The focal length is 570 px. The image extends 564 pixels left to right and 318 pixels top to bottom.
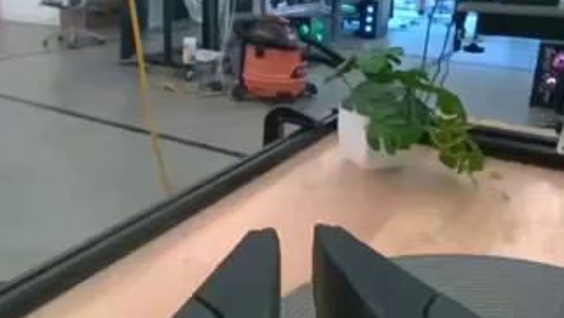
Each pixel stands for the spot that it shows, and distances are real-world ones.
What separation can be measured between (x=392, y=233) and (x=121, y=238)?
23.0 centimetres

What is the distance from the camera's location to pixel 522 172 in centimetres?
64.6

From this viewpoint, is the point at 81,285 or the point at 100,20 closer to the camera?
the point at 81,285

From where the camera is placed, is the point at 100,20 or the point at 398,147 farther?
the point at 100,20

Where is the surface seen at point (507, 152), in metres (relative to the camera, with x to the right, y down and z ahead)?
(0.266, -0.008, 0.692)

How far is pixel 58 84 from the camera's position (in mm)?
4047

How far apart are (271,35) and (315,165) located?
3022 millimetres

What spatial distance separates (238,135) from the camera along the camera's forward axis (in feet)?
10.098

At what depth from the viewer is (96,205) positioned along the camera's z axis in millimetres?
2289

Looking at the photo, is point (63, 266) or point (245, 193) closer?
point (63, 266)

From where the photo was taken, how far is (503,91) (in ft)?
11.898

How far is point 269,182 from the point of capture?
0.597 m

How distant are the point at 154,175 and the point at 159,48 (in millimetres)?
2306

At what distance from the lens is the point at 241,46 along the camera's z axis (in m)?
3.676

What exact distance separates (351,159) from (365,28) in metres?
3.862

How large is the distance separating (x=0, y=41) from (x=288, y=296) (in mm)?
5259

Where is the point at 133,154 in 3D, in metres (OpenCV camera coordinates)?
(-0.759, -0.023, 2.833)

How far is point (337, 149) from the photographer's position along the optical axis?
2.276 feet

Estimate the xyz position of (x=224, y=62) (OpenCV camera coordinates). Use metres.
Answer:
(-0.415, -0.689, 3.980)

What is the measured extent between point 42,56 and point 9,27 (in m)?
0.683

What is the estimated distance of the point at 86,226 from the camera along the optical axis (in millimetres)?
2127

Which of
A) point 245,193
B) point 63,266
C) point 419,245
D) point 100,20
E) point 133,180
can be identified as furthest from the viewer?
point 100,20

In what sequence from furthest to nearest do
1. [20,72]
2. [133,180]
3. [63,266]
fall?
[20,72], [133,180], [63,266]
